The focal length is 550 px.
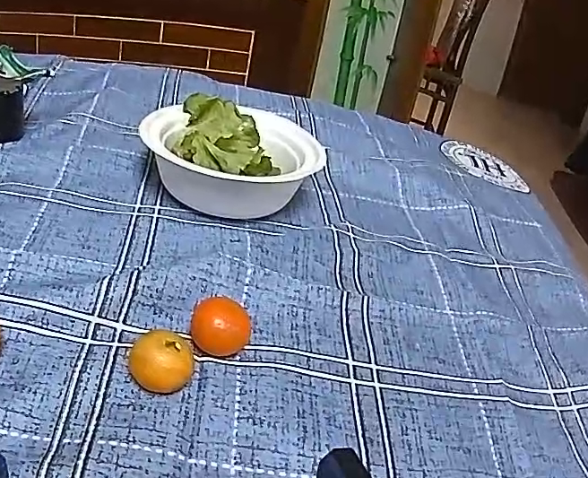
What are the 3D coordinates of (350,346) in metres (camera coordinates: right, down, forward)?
(0.036, 0.066, 0.340)

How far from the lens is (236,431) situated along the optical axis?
262 millimetres

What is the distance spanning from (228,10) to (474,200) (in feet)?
2.640

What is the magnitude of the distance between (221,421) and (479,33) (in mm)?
4784

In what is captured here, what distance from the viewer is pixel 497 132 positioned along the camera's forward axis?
359.9 cm

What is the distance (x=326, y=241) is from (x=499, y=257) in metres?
0.174

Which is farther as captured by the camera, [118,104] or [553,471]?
[118,104]

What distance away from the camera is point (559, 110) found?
4.506 metres

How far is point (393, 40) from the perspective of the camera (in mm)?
1342

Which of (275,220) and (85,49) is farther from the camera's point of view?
(85,49)

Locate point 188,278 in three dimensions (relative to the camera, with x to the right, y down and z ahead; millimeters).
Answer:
(-65, 24, 338)

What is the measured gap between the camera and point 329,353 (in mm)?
330

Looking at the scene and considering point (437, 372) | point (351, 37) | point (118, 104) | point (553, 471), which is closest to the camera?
point (553, 471)

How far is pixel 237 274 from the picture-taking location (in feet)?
1.145

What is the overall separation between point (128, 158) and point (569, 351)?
39.8 centimetres

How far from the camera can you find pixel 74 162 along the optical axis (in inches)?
17.08

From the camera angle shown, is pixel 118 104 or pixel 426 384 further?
pixel 118 104

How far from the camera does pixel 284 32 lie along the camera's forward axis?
1.181 metres

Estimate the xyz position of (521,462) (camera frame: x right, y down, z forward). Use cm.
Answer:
(14.3, 12.5, 29.2)

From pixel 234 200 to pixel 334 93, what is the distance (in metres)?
1.080

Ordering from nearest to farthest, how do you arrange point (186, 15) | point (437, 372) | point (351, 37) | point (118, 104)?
point (437, 372) → point (118, 104) → point (186, 15) → point (351, 37)

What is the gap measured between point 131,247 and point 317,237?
0.143m

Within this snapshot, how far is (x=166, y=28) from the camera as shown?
114.2 centimetres
